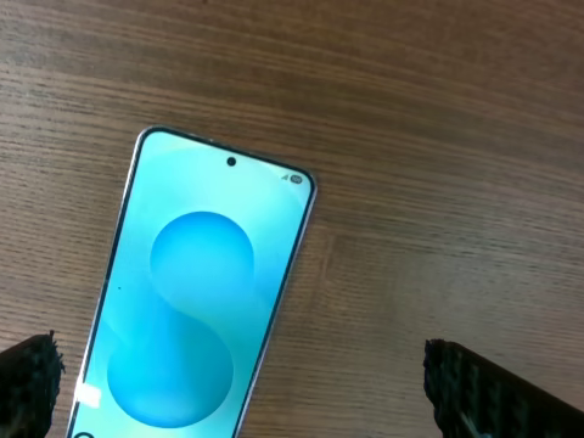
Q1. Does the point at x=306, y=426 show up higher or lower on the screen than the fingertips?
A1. Lower.

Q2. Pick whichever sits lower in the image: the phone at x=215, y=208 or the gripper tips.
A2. The gripper tips.

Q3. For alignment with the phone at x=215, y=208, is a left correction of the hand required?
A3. Yep.

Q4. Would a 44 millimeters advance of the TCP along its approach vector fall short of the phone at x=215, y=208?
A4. Yep.

